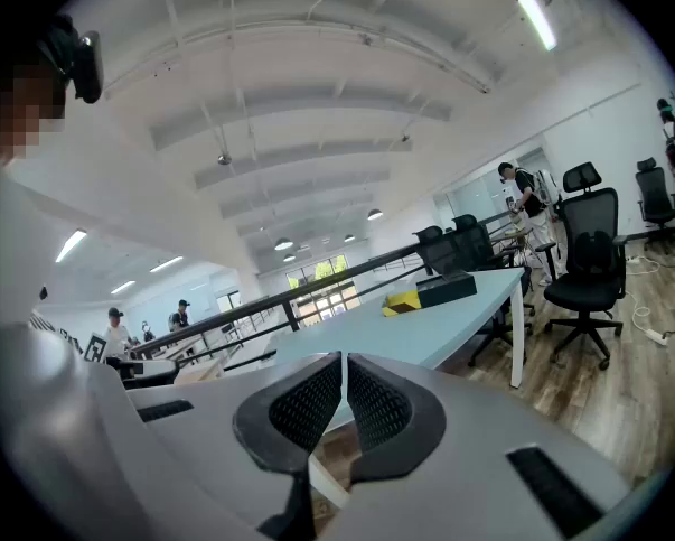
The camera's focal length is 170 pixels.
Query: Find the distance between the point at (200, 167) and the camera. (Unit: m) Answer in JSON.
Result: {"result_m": 2.691}
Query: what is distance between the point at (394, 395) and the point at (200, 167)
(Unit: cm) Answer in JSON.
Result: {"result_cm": 451.2}
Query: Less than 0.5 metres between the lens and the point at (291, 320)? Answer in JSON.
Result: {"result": false}
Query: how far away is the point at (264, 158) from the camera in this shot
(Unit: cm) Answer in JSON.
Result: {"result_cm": 333.6}
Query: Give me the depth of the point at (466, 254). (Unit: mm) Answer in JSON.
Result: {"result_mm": 1500}
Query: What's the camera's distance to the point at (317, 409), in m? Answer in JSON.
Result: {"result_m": 0.078}
